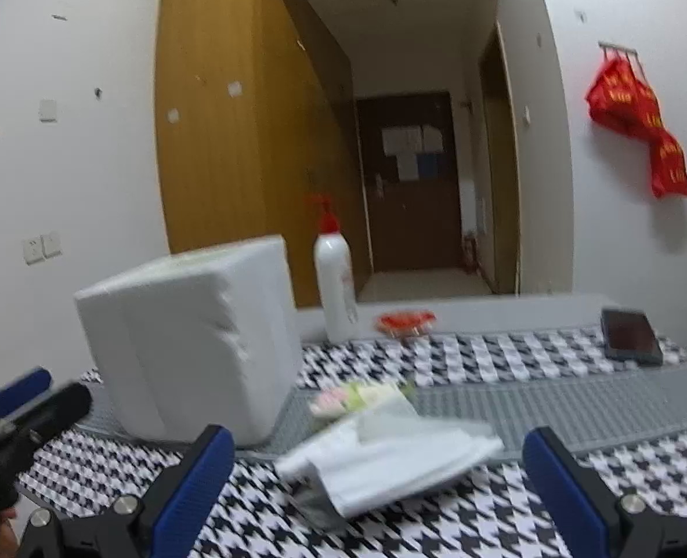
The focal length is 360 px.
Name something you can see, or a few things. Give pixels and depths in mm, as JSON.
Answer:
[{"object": "grey plastic bag", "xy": [320, 504], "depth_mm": 192}, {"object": "floral tissue pack", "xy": [360, 397], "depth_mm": 281}, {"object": "black phone", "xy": [630, 336], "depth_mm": 343}, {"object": "white pump bottle", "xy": [335, 286], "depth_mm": 466}, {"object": "red packet", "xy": [407, 322], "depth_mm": 475}, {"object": "white cloth", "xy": [395, 466], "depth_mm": 192}]

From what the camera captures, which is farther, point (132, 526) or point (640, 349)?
point (640, 349)

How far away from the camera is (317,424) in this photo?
282mm

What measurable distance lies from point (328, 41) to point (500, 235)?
2.260 meters

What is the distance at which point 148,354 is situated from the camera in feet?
0.897

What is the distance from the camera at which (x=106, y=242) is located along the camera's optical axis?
50.08 inches

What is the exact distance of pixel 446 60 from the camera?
10.961ft

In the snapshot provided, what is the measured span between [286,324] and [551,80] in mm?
1499

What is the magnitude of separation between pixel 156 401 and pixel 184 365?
58 millimetres

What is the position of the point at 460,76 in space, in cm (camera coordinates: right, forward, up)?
(121.8, 336.0, 231.6)

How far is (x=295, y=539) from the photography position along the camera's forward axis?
184 mm

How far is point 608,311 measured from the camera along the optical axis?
1.399 ft

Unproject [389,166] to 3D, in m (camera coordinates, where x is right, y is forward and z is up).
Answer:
(0.483, 3.819, 1.262)

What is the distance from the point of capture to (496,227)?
2685 mm

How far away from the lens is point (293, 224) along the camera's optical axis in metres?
1.863

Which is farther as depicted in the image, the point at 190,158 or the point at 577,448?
the point at 190,158

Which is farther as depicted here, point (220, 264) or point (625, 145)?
point (625, 145)

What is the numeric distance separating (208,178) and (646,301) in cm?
207.3
